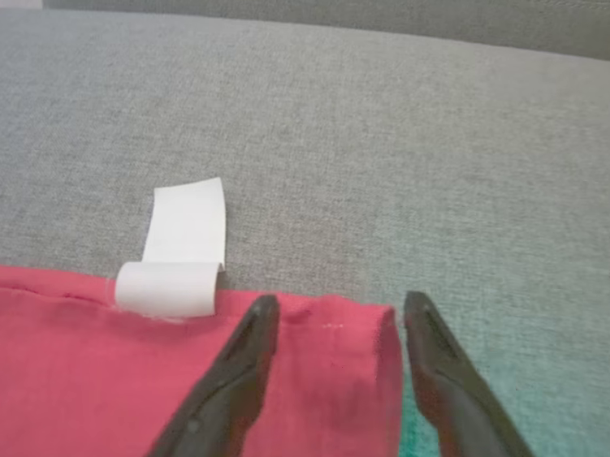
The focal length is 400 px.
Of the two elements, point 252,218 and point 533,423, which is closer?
point 533,423

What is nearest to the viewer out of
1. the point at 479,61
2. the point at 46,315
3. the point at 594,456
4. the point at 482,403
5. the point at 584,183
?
the point at 482,403

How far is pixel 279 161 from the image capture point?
0.544ft

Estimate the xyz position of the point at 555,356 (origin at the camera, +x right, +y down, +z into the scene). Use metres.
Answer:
(0.080, 0.041, 0.118)

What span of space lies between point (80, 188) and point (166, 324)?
68 millimetres

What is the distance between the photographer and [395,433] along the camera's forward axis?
10.3 cm

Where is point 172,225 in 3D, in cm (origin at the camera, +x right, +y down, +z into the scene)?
(-4.6, -0.1, 14.4)

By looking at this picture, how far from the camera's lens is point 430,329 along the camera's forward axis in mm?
88

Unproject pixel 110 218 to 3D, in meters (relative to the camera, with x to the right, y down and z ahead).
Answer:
(-0.069, -0.003, 0.149)

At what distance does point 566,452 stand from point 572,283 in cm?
5.7

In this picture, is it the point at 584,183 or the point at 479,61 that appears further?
the point at 479,61

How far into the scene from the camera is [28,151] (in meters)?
0.171

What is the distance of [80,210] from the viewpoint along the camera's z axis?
0.152 m

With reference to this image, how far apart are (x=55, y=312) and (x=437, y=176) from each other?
0.144 metres

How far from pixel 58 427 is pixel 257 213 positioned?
0.089m

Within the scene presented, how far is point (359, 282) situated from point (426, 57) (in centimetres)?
14.2

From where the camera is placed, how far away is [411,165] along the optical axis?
0.540 feet

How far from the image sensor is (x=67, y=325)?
128 millimetres

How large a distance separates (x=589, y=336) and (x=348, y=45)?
0.582 feet

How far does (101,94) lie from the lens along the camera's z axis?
0.193 meters

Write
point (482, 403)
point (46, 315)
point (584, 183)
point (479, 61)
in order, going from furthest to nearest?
1. point (479, 61)
2. point (584, 183)
3. point (46, 315)
4. point (482, 403)

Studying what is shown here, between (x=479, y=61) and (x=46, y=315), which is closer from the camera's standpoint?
(x=46, y=315)

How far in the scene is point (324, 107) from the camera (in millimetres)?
187
